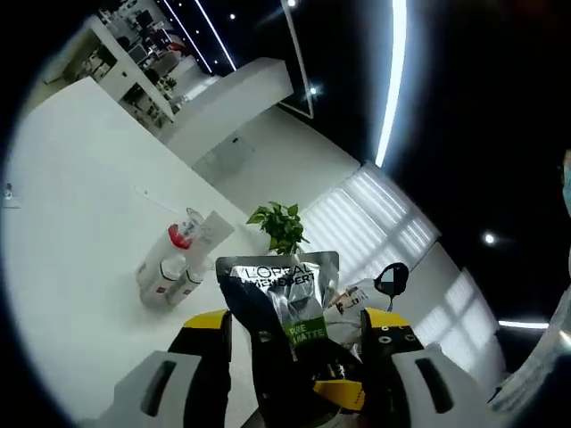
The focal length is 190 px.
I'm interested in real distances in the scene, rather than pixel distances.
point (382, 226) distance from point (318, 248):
0.99m
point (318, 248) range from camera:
2.58m
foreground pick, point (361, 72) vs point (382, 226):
Point (361, 72)
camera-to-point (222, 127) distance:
2.47m
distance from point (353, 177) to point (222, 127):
2.21m
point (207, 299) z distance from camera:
0.39m
